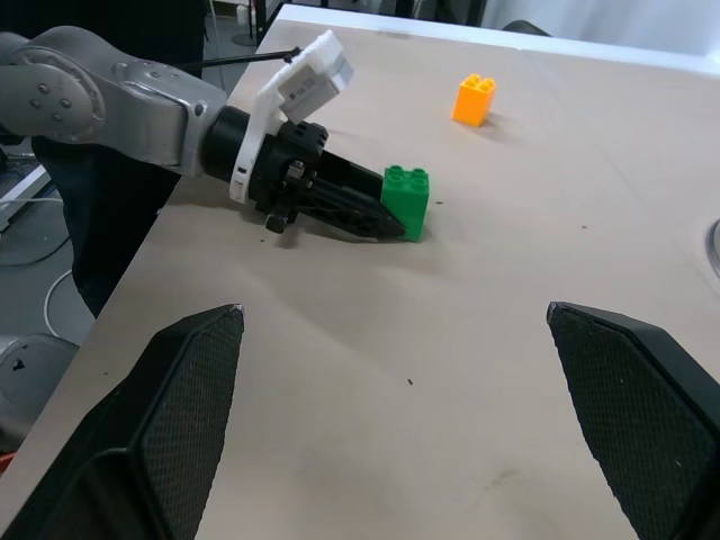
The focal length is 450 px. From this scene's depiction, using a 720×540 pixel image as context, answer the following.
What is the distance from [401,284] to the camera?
0.276 meters

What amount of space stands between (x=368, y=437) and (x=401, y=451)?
1.6cm

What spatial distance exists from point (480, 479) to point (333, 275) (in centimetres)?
13.9

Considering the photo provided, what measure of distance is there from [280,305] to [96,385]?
3.87 inches

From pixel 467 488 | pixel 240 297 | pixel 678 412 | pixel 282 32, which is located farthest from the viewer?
pixel 282 32

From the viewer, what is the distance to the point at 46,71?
9.40 inches

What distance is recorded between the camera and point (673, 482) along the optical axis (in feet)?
0.210

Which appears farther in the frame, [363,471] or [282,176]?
[282,176]

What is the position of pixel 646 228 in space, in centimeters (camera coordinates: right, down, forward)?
(23.7, -3.3, 35.6)

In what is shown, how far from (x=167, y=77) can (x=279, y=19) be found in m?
0.545

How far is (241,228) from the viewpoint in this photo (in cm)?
29.8

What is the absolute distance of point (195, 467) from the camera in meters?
0.072

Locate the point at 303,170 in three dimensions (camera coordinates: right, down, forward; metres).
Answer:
(-0.032, -0.061, 0.274)

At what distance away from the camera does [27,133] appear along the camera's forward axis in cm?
26.1

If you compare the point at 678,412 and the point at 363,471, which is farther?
the point at 363,471

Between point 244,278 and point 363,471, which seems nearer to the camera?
point 363,471

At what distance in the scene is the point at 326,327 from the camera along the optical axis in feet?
0.802

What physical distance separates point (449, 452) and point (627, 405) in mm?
139

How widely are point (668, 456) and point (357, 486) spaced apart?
0.143m

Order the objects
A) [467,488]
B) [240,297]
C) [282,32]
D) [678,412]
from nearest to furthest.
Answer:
[678,412] < [467,488] < [240,297] < [282,32]

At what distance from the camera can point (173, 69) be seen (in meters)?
0.279

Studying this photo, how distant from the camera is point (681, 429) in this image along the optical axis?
0.063m

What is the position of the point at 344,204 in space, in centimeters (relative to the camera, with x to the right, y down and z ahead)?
(-0.6, -4.2, 28.7)
